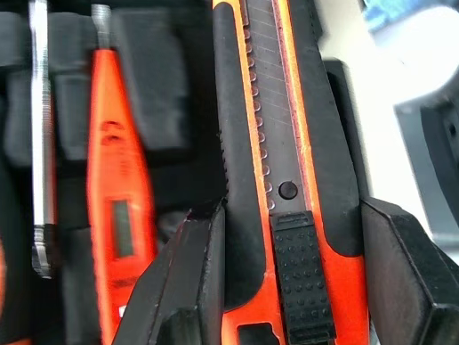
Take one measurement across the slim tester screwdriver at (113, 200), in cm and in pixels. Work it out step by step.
Physical span ≈ 1.9 cm
Edges: (87, 203), (152, 197)
Span in the image = √((152 - 87)² + (203 - 197)²) = 65 px
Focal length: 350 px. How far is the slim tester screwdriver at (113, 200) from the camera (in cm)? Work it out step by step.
Depth = focal length · physical span / span in the image = 350 · 1.9 / 65 = 10.2 cm
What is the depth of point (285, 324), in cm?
8.7
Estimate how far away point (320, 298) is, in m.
0.087
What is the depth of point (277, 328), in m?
0.087
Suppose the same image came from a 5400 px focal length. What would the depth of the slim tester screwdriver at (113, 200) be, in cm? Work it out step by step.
Depth = focal length · physical span / span in the image = 5400 · 1.9 / 65 = 157.8 cm
